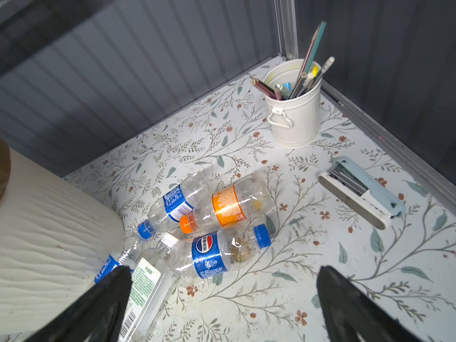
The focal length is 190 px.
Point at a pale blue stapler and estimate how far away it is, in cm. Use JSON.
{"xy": [360, 189], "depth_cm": 27.0}
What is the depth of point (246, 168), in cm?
39.2
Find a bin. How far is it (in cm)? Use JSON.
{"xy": [35, 236], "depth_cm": 26.1}
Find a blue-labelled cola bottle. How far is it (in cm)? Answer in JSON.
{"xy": [218, 254], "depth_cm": 26.7}
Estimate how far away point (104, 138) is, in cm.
63.0
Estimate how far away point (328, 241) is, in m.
0.275
